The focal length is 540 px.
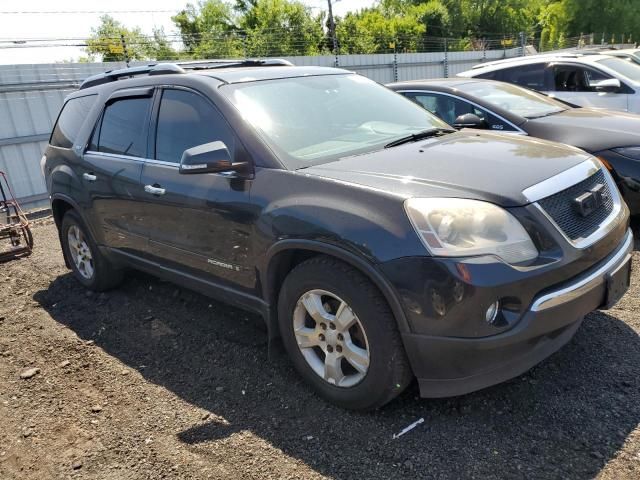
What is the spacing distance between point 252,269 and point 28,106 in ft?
28.4

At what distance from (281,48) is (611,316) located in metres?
32.6

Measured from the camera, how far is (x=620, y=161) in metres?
4.81

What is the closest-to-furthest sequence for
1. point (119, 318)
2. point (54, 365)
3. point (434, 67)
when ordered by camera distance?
point (54, 365) < point (119, 318) < point (434, 67)

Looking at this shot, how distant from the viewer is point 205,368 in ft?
11.7

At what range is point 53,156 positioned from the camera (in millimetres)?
5086

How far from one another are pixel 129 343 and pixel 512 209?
2.95 meters

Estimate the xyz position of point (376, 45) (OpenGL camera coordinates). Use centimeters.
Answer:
(408, 1403, -3906)

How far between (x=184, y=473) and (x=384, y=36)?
1646 inches

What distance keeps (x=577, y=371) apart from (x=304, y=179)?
1870 mm

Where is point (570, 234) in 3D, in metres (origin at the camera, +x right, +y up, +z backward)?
(1.21, 0.03, -2.62)

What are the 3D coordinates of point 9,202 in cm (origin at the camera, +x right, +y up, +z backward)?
(-381, 46, -664)

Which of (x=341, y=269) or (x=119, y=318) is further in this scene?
(x=119, y=318)

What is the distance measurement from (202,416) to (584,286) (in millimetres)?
2123

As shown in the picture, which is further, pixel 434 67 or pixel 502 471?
pixel 434 67

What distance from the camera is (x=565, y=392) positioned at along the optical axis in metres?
2.88

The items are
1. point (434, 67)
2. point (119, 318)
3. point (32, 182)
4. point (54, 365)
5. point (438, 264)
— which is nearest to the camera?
point (438, 264)

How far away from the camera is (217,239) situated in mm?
3361

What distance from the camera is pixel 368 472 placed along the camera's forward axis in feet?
8.11

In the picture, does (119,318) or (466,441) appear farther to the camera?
(119,318)

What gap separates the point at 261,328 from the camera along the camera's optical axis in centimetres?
402

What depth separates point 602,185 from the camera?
3047 millimetres

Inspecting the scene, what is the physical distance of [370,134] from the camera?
352 cm
